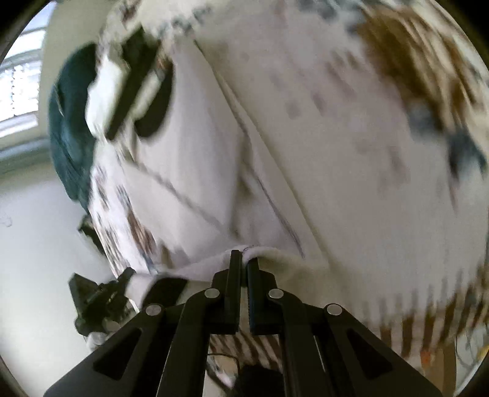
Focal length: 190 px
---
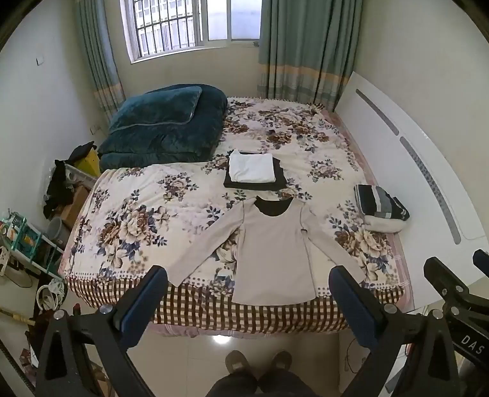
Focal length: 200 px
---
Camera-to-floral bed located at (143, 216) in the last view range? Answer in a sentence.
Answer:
The floral bed located at (143, 216) in the last view lies at roughly 84.9 cm from the camera.
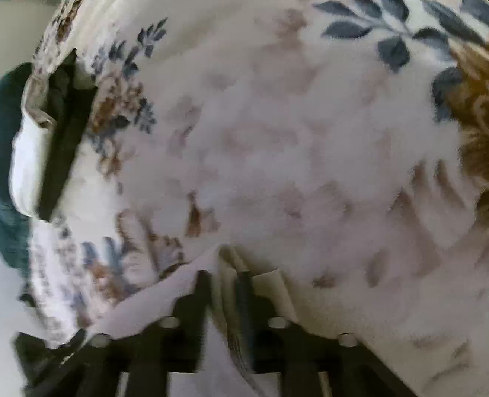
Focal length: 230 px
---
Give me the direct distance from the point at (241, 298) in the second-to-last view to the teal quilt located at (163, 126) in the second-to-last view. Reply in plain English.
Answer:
Straight-line distance, the point at (241, 298) in the second-to-last view to the teal quilt located at (163, 126) in the second-to-last view: 104.1 cm.
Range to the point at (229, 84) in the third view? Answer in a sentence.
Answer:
The range from the camera to the point at (229, 84) in the third view is 14.7 cm.
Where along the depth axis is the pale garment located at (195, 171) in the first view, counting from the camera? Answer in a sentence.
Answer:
In camera coordinates, the pale garment located at (195, 171) in the first view has a depth of 27.1 cm.
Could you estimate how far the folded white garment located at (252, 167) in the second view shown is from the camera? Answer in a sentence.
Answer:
The distance from the camera to the folded white garment located at (252, 167) in the second view shown comes out to 97.7 cm.
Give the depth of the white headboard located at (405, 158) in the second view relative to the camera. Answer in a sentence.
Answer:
The depth of the white headboard located at (405, 158) in the second view is 80.2 cm.
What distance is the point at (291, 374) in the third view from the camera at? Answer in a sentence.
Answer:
The scene depth at the point at (291, 374) in the third view is 5.1 cm.
